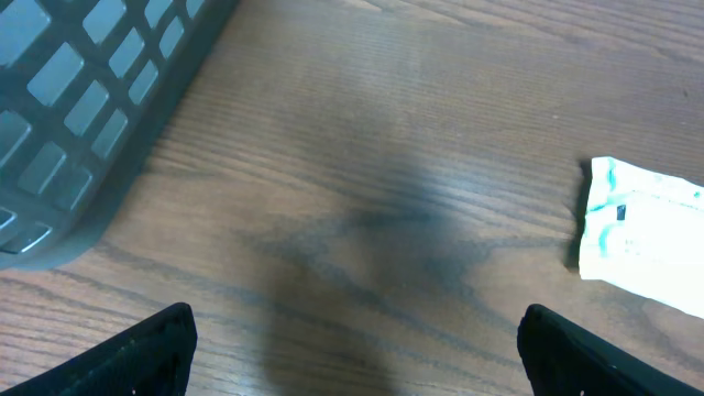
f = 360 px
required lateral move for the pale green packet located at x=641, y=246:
Right
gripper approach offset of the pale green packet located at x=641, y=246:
4 inches
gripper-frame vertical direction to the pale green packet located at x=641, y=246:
Down
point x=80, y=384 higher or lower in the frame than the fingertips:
Lower
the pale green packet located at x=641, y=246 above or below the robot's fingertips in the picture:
Above
